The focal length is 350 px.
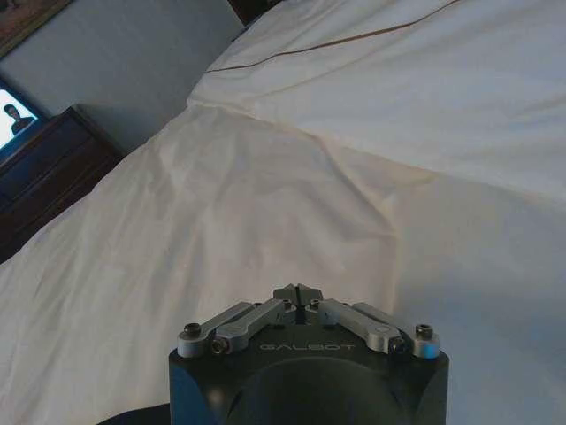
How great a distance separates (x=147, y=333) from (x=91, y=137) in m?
2.47

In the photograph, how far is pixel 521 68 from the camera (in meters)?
0.25

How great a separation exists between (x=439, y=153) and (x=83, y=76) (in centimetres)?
312.2

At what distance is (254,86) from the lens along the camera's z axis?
702 millimetres

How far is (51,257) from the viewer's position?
0.86 metres

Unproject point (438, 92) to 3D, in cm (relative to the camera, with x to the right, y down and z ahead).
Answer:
(14.4, -11.1, 31.0)

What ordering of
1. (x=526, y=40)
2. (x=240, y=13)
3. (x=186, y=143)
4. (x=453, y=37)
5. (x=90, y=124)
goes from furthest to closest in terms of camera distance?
(x=240, y=13)
(x=90, y=124)
(x=186, y=143)
(x=453, y=37)
(x=526, y=40)

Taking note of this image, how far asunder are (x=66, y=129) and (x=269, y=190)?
2467mm

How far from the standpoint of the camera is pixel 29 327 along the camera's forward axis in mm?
608

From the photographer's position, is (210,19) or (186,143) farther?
(210,19)

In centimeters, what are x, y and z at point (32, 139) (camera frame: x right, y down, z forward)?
(-166.1, -51.1, 231.8)

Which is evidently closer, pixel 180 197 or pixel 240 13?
pixel 180 197

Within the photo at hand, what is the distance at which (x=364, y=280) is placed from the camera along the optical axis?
0.28m

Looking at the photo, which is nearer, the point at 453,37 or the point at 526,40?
the point at 526,40

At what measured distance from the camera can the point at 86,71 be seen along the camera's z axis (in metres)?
2.72

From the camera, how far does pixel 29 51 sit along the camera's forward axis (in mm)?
2541

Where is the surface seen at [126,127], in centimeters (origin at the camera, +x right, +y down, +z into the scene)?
(-130.8, -75.4, 297.9)

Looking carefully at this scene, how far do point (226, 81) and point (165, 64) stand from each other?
241.8cm

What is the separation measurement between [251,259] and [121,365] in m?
0.19

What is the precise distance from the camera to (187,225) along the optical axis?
0.53 metres

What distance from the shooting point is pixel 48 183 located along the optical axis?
7.989ft

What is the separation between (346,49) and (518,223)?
31.8 cm

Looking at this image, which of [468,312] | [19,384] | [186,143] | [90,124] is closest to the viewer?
[468,312]
